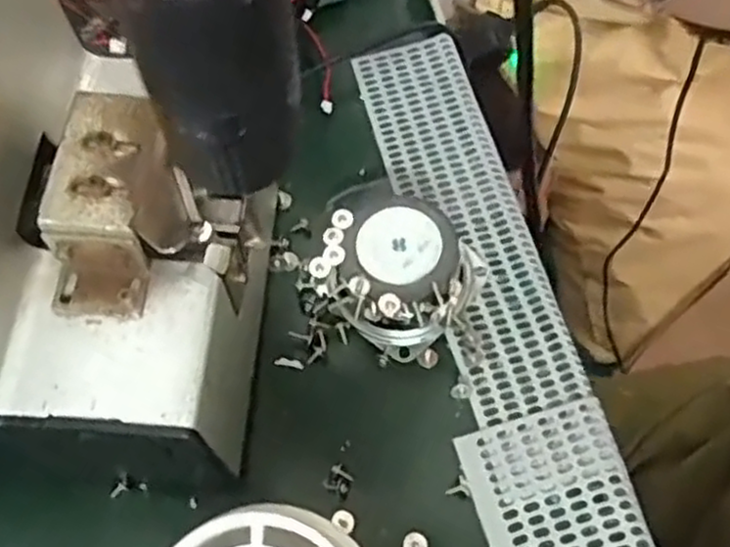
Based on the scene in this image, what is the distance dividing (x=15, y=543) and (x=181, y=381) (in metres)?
0.12

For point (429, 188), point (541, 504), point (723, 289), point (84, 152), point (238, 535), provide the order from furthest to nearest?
point (723, 289)
point (429, 188)
point (541, 504)
point (84, 152)
point (238, 535)

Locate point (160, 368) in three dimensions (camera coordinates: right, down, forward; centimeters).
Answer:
(-5.6, 2.6, 20.9)

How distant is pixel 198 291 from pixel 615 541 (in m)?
0.16

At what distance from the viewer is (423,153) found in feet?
1.09

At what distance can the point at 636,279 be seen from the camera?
2.983 feet

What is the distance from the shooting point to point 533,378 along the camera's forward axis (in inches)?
11.22

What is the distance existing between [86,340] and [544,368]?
16.3 cm

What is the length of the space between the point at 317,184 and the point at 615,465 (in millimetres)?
164

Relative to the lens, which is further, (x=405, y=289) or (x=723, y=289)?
(x=723, y=289)

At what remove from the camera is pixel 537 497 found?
0.27m

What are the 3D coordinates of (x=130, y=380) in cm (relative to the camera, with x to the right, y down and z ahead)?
(-6.3, 2.9, 20.8)

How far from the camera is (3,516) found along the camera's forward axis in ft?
0.89

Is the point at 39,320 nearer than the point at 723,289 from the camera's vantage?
Yes

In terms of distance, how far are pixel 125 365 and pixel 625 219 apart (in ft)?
2.52

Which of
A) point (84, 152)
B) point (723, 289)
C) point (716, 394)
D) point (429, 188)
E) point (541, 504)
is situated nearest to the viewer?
point (84, 152)

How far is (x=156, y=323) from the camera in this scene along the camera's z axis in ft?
0.70

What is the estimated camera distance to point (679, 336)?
94.3cm

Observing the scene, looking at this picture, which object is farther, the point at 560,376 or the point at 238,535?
the point at 560,376

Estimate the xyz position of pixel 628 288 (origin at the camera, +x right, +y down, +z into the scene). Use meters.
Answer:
(0.317, 0.018, 0.915)

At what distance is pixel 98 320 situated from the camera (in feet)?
0.70

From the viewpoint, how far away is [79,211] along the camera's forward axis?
0.664ft

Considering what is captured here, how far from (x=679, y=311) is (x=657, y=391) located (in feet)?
1.71
